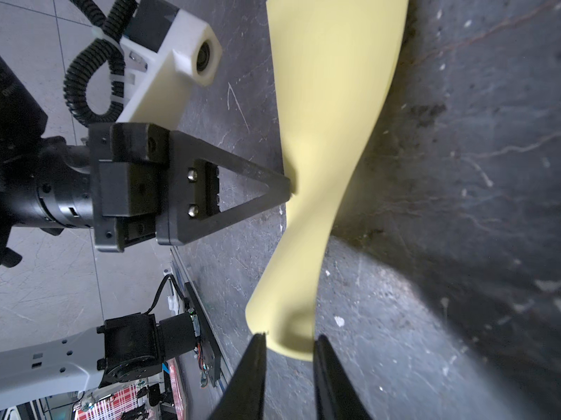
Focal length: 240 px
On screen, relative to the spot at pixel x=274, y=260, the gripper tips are lower.
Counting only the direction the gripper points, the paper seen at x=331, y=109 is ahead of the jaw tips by 7.8 centimetres.
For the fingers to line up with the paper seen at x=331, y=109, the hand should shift 2.4 centimetres to the right.
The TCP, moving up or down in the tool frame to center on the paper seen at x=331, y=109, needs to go 7.6 centimetres up.
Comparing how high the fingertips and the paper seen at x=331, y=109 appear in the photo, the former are lower.
